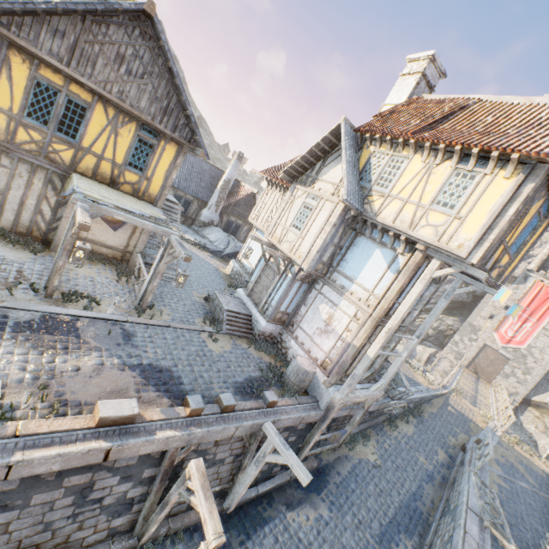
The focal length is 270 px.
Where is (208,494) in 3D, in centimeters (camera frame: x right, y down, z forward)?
(-133, 440, 549)

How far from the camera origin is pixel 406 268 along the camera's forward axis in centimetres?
933

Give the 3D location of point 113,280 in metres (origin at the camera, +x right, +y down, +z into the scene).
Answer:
(-6.32, 0.25, 10.78)

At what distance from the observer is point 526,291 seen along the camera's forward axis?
33156 mm

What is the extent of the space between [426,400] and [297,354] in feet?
41.8

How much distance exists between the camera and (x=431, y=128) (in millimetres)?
10031

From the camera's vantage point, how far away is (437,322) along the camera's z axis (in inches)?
1537

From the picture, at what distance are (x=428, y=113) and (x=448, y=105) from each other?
2.53 feet

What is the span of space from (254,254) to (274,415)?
10.9 metres

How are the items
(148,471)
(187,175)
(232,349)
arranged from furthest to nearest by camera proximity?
1. (187,175)
2. (232,349)
3. (148,471)

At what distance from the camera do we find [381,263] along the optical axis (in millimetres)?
10219

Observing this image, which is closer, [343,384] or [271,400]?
[271,400]

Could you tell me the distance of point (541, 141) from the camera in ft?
23.7

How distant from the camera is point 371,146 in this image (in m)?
11.1

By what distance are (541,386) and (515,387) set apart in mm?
2769

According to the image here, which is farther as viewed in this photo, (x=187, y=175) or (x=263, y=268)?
(x=187, y=175)

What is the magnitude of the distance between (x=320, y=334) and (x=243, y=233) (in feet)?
59.4

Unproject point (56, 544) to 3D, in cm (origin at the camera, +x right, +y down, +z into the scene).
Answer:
(-445, 550, 560)

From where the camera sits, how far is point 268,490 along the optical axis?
31.7ft

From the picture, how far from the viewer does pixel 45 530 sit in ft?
17.6

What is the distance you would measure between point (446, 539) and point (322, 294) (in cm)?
909

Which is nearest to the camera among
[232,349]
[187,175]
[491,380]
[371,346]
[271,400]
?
[271,400]

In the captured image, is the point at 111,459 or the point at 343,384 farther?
the point at 343,384
